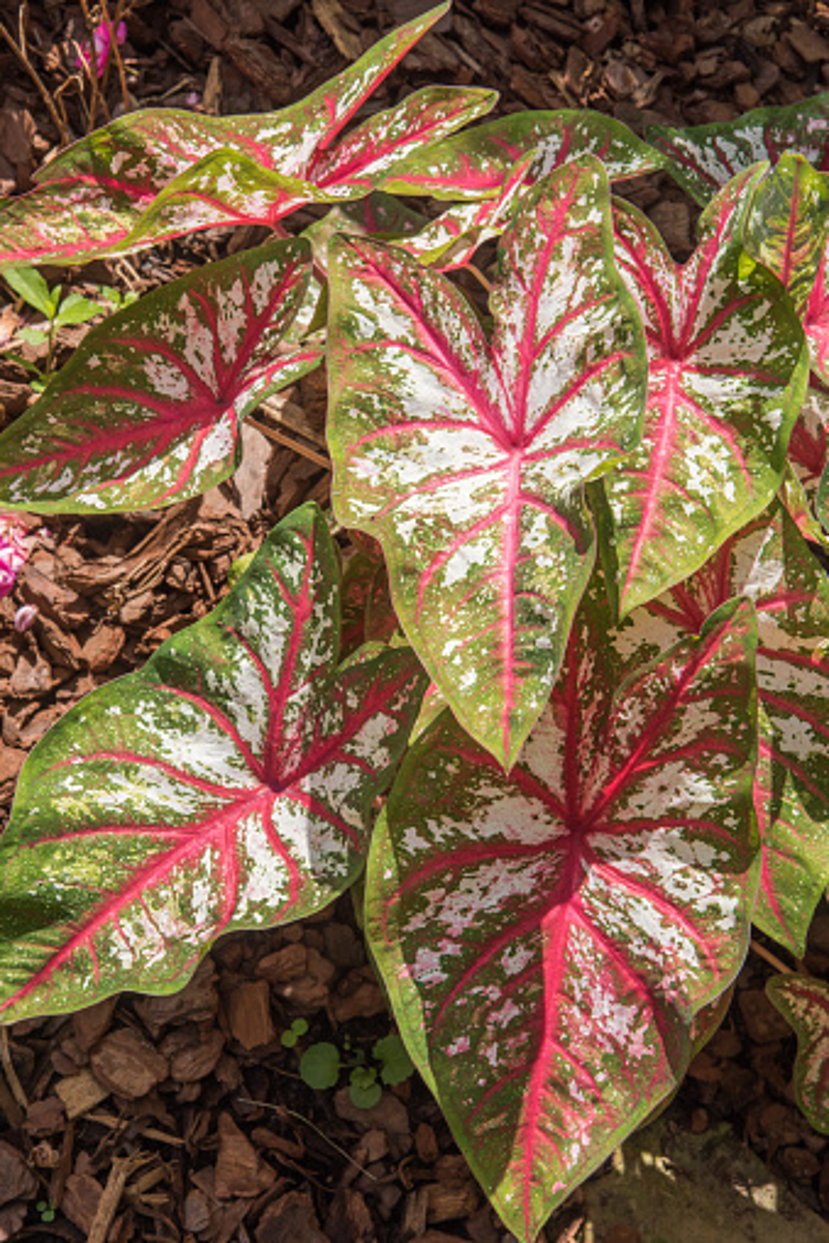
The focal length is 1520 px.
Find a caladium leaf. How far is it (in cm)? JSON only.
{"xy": [485, 441], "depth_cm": 55.7}
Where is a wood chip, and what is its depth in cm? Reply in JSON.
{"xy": [238, 1163], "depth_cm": 66.3}
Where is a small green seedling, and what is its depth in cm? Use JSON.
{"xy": [360, 1072], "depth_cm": 67.4}
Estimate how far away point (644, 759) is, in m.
0.56
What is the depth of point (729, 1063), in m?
0.71
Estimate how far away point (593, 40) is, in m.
0.85
